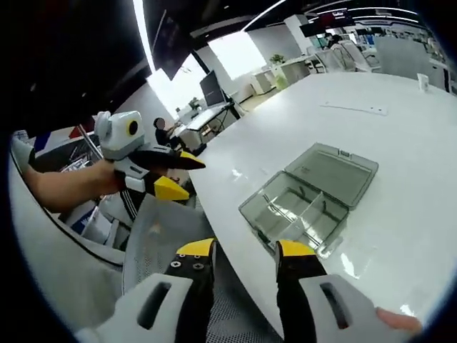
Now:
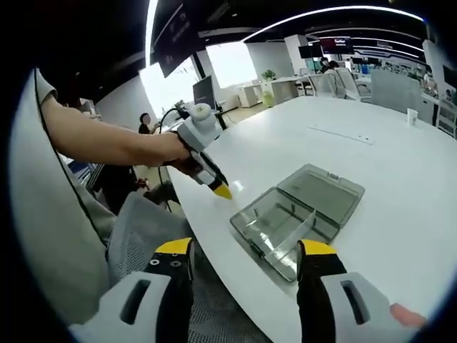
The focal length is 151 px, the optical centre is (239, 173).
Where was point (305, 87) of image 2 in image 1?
[315, 66]
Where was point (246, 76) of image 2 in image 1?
[254, 63]
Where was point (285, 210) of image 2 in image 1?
[296, 194]
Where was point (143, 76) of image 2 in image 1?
[151, 82]
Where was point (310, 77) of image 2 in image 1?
[317, 55]
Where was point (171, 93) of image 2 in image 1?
[181, 93]
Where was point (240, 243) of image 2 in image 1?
[251, 231]
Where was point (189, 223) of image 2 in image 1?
[206, 215]
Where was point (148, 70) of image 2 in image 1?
[155, 75]
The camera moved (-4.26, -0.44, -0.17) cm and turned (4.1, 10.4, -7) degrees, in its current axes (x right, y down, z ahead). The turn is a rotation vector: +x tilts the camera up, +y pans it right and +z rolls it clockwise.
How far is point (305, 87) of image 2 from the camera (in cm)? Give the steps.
In image 1: (315, 66)
Lens distortion: too large to triangulate
Estimated depth ≈ 308.8 cm
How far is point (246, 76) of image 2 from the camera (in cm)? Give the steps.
In image 1: (254, 63)
Lens distortion: too large to triangulate
Estimated depth ≈ 429.4 cm
